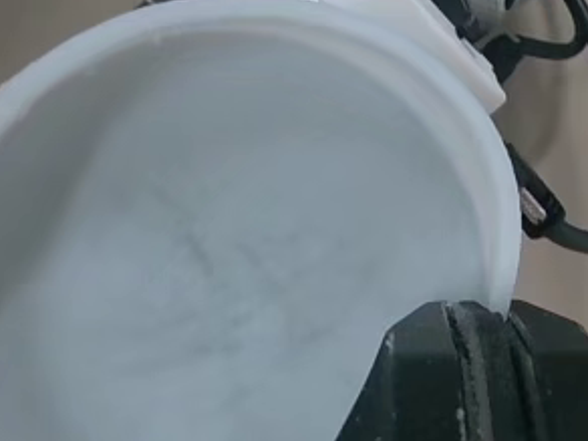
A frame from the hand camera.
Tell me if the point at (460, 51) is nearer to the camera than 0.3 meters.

yes

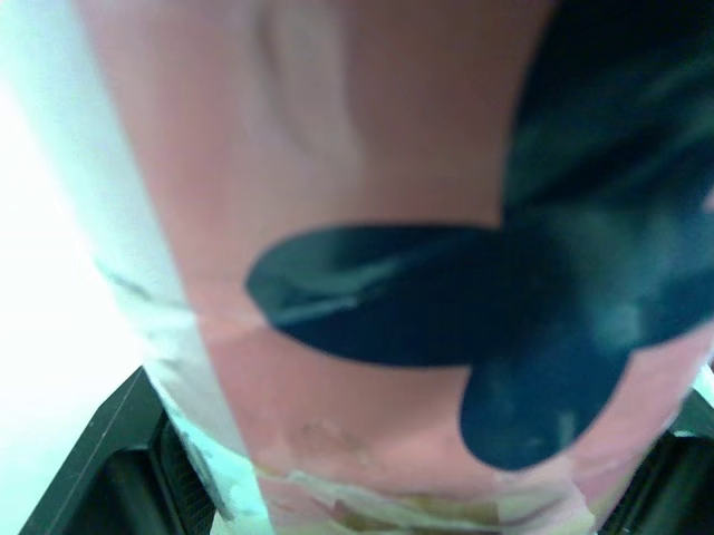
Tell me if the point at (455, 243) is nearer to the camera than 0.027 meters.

no

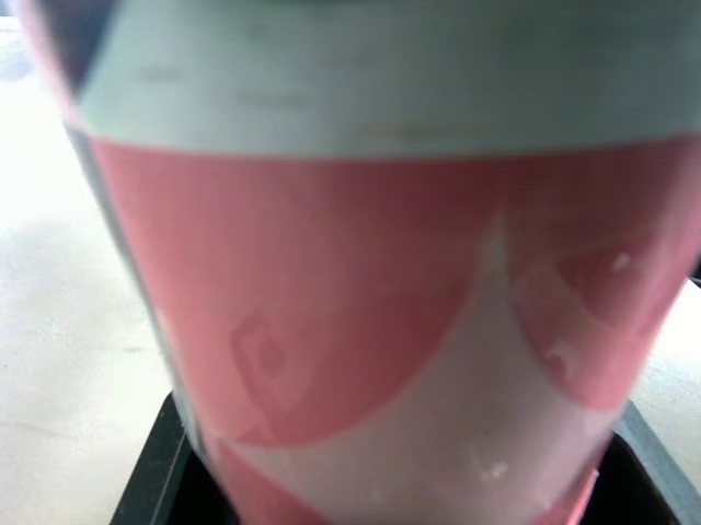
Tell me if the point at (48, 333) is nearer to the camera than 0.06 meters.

no

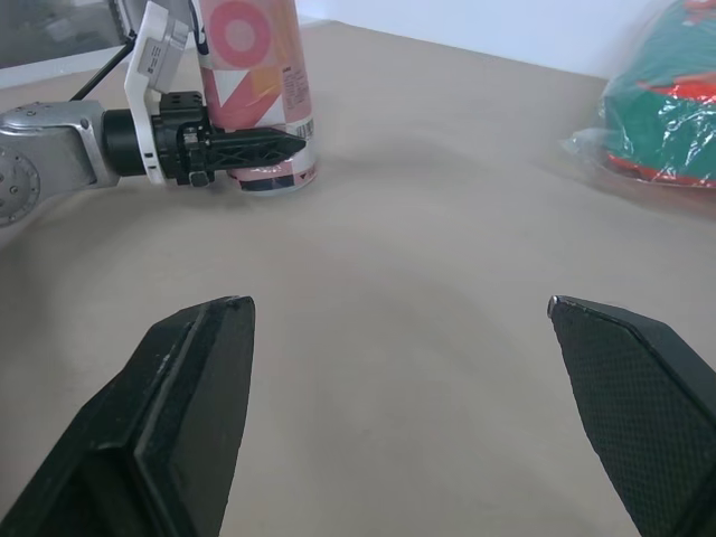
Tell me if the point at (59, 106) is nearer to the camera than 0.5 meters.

yes

